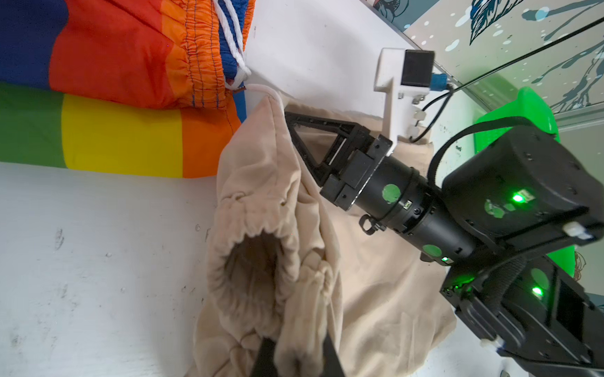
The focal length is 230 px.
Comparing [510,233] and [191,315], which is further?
[191,315]

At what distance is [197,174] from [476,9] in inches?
21.52

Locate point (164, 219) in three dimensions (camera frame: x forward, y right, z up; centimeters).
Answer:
(19.5, -11.6, -2.4)

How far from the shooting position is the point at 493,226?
17.3 cm

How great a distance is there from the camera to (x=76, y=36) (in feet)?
0.453

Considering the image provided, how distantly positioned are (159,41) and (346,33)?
0.274m

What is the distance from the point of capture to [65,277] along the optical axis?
0.159 meters

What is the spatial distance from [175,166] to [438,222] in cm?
22.0

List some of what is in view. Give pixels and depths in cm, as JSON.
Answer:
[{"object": "rainbow shorts", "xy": [106, 66], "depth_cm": 14.3}]

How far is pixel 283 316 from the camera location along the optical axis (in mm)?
81

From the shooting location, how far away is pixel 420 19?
0.441 meters

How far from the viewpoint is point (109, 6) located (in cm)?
14.0

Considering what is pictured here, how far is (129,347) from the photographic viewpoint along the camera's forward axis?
0.177 metres

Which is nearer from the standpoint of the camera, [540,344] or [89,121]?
[89,121]

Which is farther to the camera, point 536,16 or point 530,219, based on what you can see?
point 536,16

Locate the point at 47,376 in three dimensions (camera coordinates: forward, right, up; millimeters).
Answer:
(152, -166, -115)

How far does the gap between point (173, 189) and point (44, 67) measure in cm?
10.5

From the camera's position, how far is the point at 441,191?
0.205 meters
